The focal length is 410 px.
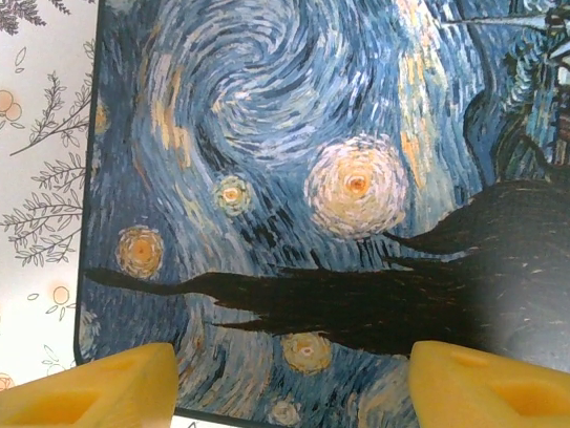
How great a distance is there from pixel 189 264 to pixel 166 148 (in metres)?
0.029

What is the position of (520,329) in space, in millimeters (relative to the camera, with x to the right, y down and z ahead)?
(50, 25, 86)

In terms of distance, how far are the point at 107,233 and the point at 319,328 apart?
0.058 m

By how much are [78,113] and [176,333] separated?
13.1 cm

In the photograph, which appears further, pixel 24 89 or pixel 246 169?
pixel 24 89

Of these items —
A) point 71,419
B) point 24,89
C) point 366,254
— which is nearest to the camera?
point 71,419

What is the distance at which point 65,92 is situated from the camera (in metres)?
0.186

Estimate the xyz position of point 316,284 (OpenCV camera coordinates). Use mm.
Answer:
(7, 17, 96)

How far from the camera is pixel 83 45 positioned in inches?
7.22

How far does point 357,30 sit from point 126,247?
7.5 cm

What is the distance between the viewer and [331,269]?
0.314ft

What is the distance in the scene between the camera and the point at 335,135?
0.094 m

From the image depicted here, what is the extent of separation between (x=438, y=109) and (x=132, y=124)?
7.3 centimetres

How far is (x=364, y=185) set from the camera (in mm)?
94

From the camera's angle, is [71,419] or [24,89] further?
[24,89]

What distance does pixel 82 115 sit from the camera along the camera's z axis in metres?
0.185

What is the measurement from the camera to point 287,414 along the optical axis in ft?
0.323

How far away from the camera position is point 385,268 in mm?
93

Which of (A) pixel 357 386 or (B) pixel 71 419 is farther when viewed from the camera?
(A) pixel 357 386

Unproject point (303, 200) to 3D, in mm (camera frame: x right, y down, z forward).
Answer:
(4, -3, 96)

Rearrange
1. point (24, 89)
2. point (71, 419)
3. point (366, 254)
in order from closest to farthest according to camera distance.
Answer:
point (71, 419), point (366, 254), point (24, 89)

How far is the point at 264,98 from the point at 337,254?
0.040 meters

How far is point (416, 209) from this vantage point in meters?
0.092
